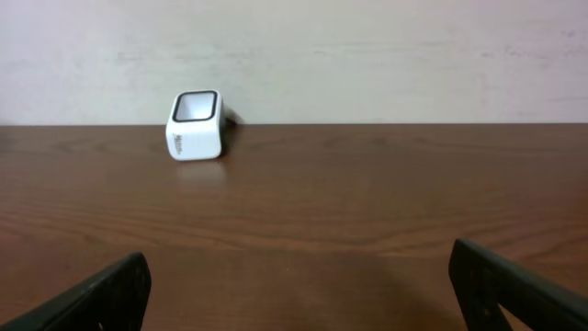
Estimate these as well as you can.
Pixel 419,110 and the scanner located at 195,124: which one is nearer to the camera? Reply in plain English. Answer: That's the scanner located at 195,124.
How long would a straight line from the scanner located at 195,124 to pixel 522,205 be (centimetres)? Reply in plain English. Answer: Around 46.7 cm, point to point.
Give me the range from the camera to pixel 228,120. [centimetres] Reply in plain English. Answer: The camera is 62.7 cm from pixel 228,120.
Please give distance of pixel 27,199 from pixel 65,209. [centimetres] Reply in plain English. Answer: Best guess: 8.2 cm.
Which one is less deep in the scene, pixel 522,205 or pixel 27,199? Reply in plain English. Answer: Closer: pixel 522,205
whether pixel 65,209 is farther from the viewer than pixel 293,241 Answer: yes
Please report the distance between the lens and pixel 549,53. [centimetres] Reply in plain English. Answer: Close to 49.3 cm.
